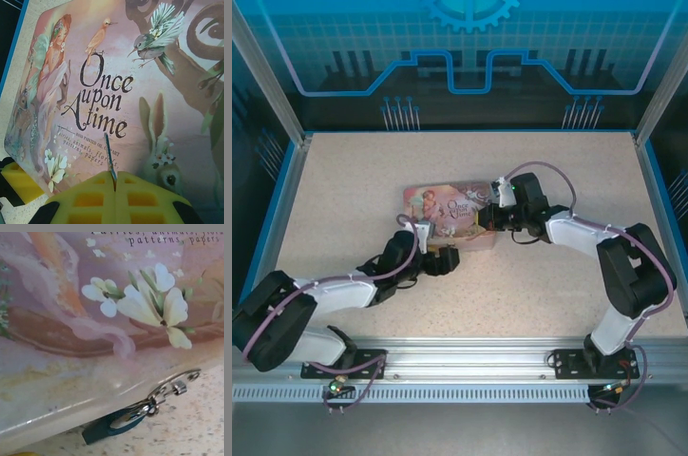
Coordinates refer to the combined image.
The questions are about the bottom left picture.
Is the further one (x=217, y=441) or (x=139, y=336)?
(x=217, y=441)

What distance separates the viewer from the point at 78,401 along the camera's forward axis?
72mm

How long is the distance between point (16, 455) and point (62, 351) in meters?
0.038

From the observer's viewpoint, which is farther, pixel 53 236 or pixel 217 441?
pixel 217 441

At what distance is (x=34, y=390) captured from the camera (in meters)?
0.069

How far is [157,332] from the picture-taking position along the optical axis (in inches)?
3.51

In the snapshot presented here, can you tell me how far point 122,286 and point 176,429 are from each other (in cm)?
11.6

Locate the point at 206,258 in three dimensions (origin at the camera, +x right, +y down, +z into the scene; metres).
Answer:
(0.038, -0.035, 0.114)

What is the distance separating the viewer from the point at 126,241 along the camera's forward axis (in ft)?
0.324

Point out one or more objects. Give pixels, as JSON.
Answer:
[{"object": "padlock", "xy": [111, 426]}]

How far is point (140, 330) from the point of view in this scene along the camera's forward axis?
0.087 meters

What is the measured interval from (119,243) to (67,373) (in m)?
0.049

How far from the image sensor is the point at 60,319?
78 millimetres

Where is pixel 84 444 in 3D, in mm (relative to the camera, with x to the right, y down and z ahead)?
(-14, 53, 150)

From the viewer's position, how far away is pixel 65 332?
0.254 feet

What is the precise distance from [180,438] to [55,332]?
12.8cm

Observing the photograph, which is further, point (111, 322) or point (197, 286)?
point (197, 286)

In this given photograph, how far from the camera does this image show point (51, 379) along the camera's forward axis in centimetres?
7.1
